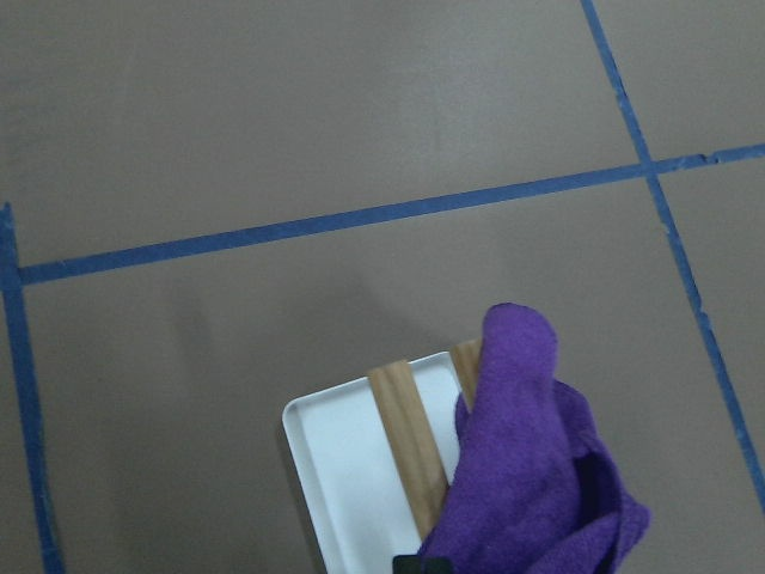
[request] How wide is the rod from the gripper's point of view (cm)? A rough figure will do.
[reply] 2
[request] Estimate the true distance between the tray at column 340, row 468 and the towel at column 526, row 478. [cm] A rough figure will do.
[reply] 13
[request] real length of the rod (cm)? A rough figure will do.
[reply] 6
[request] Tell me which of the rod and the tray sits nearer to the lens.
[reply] rod
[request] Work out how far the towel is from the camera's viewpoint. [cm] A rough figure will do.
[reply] 20
